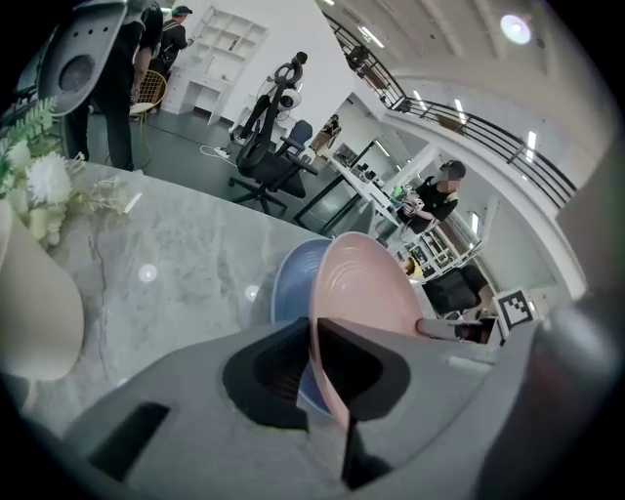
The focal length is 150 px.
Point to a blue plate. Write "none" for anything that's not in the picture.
(x=291, y=283)

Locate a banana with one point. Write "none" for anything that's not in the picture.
none

